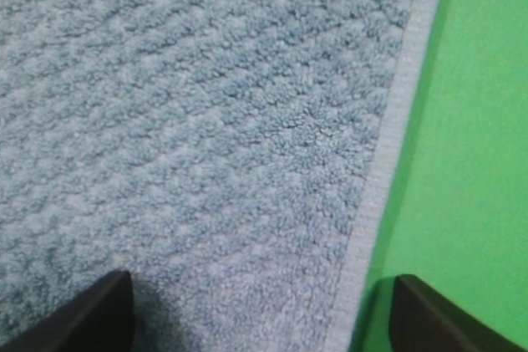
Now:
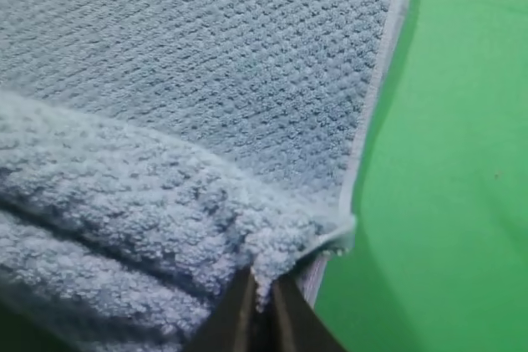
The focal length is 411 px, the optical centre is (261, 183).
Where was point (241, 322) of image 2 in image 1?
on the gripper
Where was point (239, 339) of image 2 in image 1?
on the gripper
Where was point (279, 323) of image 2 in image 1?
on the gripper
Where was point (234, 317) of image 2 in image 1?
on the gripper
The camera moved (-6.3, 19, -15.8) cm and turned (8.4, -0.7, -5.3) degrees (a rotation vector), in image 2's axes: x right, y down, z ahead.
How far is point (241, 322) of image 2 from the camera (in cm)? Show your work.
Match in image 1: it moves with the camera, so can't triangulate
Estimated depth ≈ 8.8 cm
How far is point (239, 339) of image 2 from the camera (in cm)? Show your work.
Match in image 1: it moves with the camera, so can't triangulate
Estimated depth ≈ 8.2 cm
